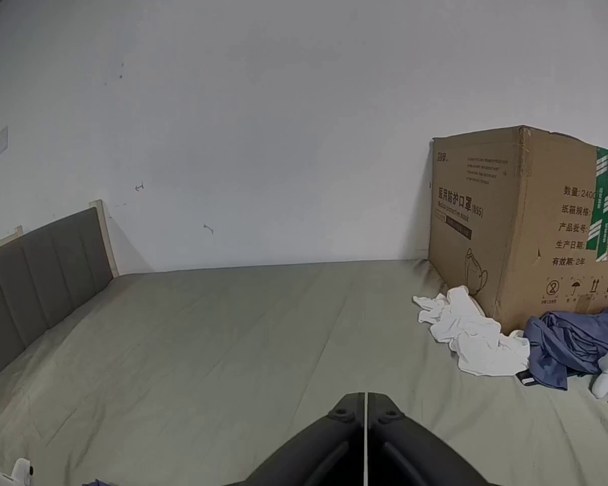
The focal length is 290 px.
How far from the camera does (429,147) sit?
101.4 cm

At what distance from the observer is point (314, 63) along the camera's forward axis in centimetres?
97.9

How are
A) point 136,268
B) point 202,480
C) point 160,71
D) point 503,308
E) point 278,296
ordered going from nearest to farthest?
point 202,480, point 503,308, point 278,296, point 160,71, point 136,268

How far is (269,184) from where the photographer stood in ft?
3.72

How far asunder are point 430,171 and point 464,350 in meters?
0.77

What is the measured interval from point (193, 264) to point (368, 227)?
791 mm

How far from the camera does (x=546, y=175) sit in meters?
0.42

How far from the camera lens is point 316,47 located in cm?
95.9

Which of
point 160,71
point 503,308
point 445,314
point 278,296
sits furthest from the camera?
point 160,71

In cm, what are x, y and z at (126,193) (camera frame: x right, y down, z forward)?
(-85.0, -25.3, 121.1)

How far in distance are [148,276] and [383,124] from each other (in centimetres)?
118.8

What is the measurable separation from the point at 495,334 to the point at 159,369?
76.3cm

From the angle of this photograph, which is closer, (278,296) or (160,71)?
(278,296)

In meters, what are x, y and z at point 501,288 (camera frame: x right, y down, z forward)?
(0.430, 0.092, 0.518)

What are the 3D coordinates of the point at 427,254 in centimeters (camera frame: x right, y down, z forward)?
(52.0, 4.2, 113.5)

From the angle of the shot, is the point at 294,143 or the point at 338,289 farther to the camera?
the point at 294,143

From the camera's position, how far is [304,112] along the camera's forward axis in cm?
104.0

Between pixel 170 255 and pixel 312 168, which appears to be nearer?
pixel 312 168

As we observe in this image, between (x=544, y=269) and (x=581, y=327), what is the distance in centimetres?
18.3

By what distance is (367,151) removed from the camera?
1.05 m

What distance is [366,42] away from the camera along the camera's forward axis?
0.93m

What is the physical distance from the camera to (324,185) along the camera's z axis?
1.11m

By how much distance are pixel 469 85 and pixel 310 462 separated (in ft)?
4.17
